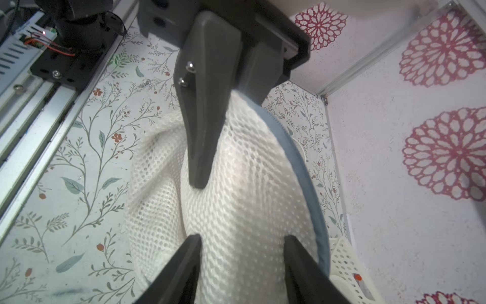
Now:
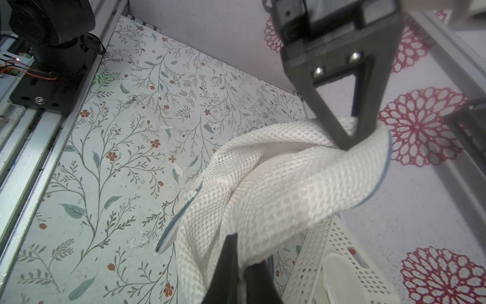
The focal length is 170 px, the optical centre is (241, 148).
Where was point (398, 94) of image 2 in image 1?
[441, 111]
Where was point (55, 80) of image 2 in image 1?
[73, 56]
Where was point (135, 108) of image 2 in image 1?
[146, 93]
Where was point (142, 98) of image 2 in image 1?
[156, 83]
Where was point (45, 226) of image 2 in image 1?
[44, 197]
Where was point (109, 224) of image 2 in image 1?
[104, 205]
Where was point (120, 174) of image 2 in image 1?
[123, 156]
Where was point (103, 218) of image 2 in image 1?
[99, 198]
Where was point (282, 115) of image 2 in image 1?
[300, 117]
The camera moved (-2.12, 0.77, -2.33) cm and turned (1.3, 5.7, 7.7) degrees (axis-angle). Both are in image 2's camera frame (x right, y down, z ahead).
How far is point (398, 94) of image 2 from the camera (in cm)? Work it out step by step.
Match in image 1: (441, 111)
Lens distortion: small
Corrected for the turn = (441, 111) rotated by (-1.3, -5.7, -7.7) degrees = (398, 96)
Disparity in y = 96 - 94 = 2 px, too small to triangulate
Depth by eye ≈ 52.5 cm
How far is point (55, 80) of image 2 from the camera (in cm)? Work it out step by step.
Match in image 1: (73, 56)
Lens distortion: small, but non-square pixels can throw off triangulation
Depth by eye ≈ 30.9 cm
